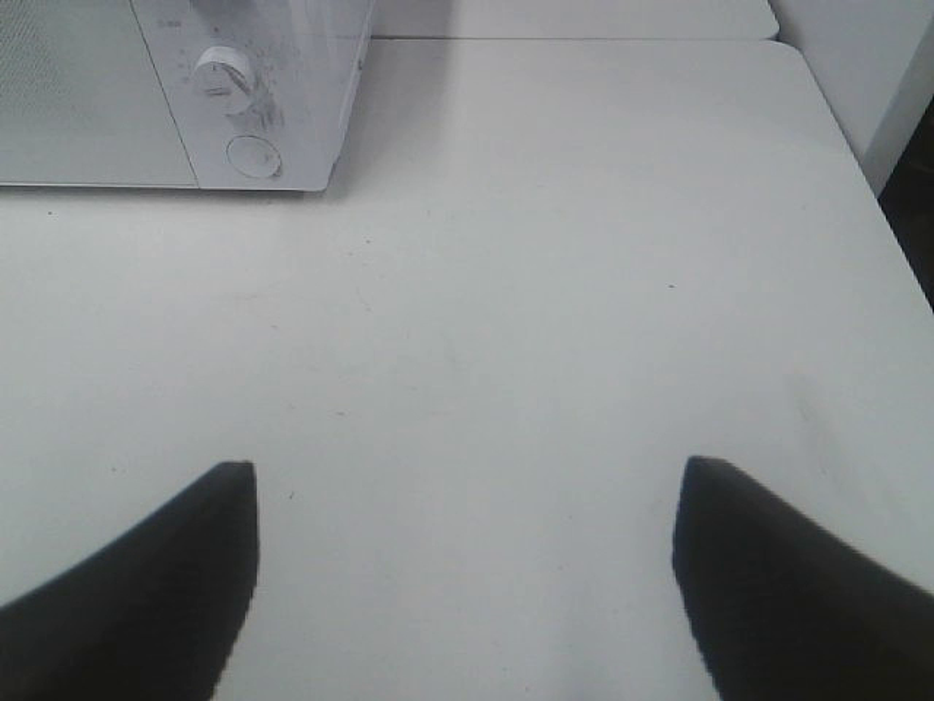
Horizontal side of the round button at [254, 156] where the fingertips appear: right
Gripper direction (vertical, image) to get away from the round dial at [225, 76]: down.
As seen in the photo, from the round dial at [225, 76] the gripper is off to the right.
